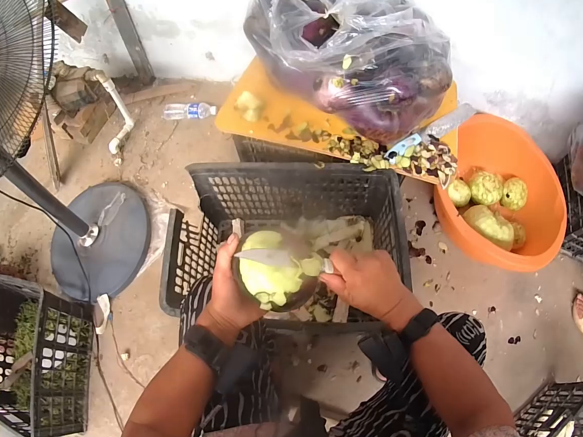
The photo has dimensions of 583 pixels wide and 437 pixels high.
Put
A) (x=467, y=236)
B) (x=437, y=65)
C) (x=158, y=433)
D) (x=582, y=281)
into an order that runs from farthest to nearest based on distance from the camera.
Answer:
(x=582, y=281) > (x=467, y=236) > (x=437, y=65) > (x=158, y=433)

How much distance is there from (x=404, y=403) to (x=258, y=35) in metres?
0.69

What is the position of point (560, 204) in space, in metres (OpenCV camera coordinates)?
(0.854, -0.055, 0.721)

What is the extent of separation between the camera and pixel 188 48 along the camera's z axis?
1070mm

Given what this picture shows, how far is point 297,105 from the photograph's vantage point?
74.5 centimetres

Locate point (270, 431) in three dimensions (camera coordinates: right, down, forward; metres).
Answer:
(-0.030, 0.292, 0.355)

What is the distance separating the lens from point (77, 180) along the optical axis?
3.388 feet

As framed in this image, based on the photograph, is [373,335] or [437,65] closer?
[373,335]

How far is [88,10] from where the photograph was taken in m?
0.89

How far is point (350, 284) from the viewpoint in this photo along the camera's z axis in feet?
1.18

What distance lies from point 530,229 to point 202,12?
136.6 centimetres

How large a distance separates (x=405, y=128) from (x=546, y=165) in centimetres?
61.7

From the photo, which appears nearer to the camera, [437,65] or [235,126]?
[437,65]

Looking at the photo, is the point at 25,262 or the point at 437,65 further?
the point at 25,262

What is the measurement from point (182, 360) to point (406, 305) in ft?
0.92

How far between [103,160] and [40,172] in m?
0.37

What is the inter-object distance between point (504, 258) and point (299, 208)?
0.59 m

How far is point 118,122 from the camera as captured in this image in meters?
1.14

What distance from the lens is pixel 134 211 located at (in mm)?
911

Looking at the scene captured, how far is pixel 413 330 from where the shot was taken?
339 millimetres

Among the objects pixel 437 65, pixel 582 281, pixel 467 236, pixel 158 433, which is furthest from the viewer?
pixel 582 281

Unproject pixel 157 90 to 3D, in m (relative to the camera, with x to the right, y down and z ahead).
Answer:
(-0.590, -0.566, 1.206)

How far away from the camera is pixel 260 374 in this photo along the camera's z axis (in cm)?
41.0
